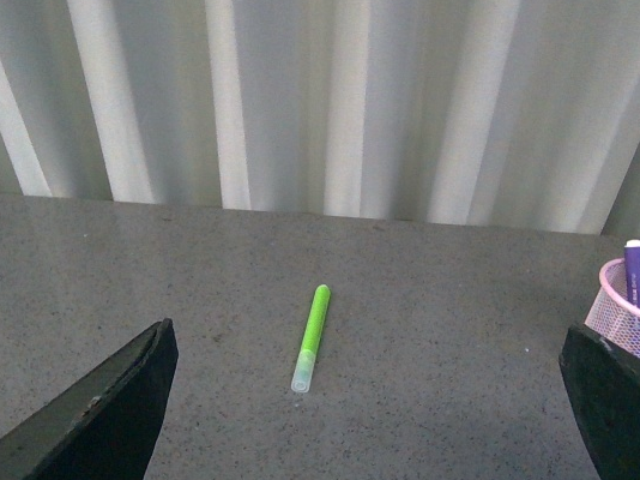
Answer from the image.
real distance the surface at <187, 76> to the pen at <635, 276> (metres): 0.55
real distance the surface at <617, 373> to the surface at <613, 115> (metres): 0.59
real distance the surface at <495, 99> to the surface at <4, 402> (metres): 0.58
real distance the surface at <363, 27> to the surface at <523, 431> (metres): 0.43
